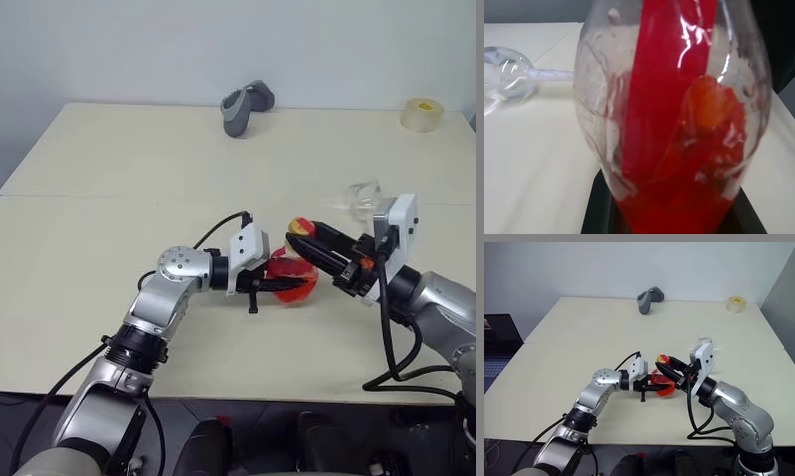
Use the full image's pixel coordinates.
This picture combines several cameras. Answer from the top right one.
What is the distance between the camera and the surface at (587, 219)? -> 6.1 centimetres or so.
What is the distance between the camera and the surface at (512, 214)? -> 15.7 centimetres or so.
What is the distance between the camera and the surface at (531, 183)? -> 17.7 centimetres or so.
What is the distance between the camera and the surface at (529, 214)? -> 15.6 centimetres or so.
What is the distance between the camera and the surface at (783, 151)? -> 19.0 centimetres or so.
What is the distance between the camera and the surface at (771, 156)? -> 18.5 centimetres or so.
